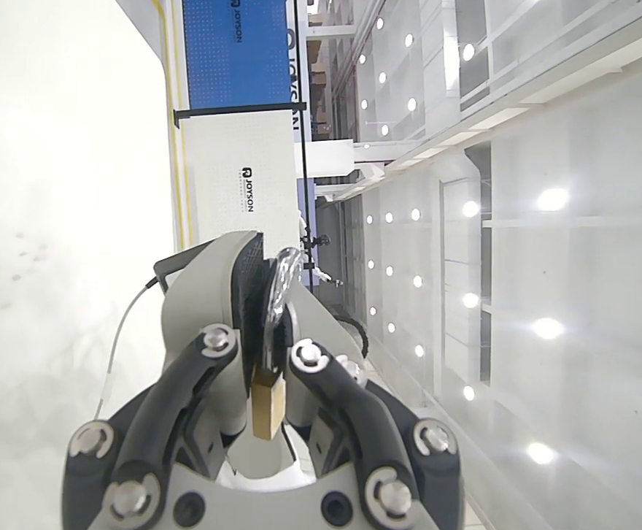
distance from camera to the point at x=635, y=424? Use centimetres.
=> 359.8 centimetres
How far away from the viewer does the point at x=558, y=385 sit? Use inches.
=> 169.1 inches
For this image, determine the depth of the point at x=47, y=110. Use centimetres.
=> 25.4 centimetres
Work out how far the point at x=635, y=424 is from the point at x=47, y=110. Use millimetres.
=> 5025 millimetres
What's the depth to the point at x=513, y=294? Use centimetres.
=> 478.4 centimetres
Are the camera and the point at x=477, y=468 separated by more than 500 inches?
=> no
